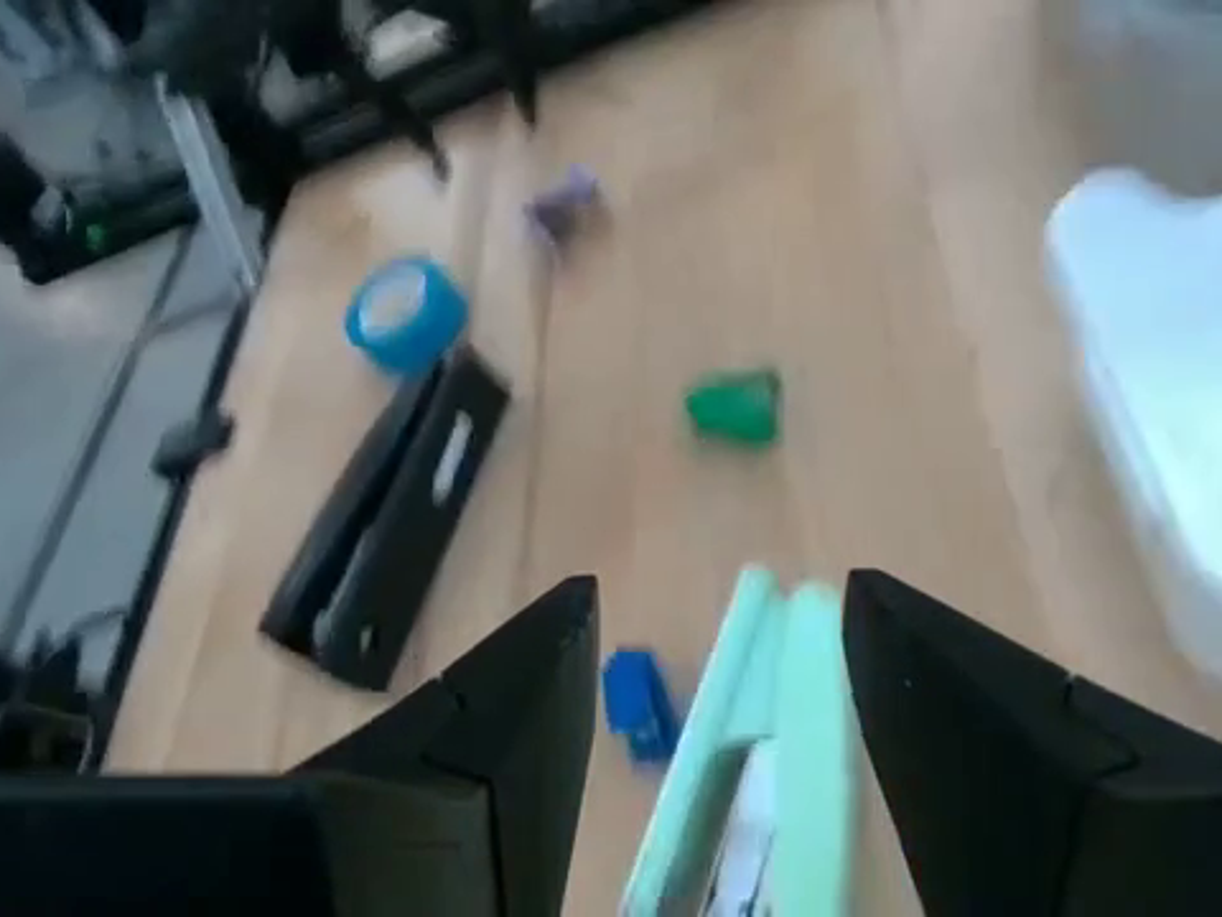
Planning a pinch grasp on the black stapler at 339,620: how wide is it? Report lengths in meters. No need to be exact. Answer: Approx. 0.06 meters
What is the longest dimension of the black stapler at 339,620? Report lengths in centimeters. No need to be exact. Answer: Approx. 15 centimeters
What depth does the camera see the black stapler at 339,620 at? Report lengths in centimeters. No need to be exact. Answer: Approx. 33 centimeters
